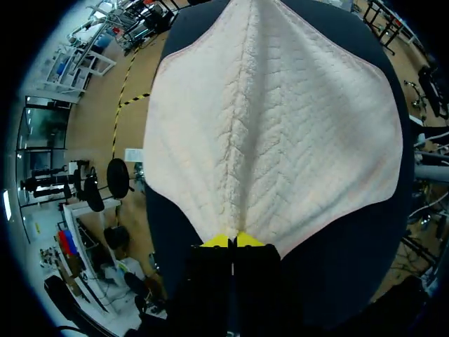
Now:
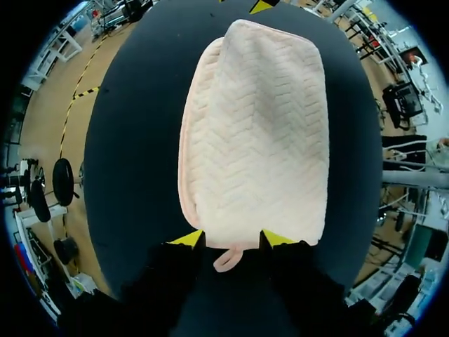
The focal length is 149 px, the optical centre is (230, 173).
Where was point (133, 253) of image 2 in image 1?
[181, 227]
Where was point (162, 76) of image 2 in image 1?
hidden
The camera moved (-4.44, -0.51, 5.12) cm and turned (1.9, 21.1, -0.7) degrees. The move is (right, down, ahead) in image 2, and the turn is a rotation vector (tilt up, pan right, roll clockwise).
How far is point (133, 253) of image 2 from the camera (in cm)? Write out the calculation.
Match in image 1: (181, 227)
Lens distortion: too large to triangulate
Estimated depth ≈ 16.9 cm
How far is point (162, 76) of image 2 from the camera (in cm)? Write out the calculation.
Match in image 1: hidden, so can't triangulate
Estimated depth ≈ 17.0 cm
